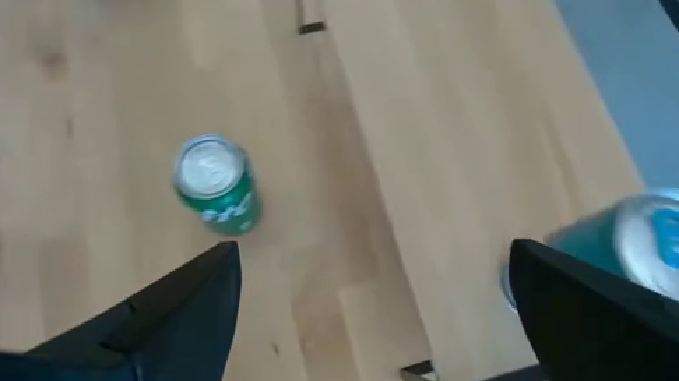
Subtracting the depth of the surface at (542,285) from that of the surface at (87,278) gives 354 mm.
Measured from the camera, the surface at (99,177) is 480 mm away.
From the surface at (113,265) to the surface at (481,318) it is 355 mm.
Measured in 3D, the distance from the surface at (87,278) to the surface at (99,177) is 108 mm.
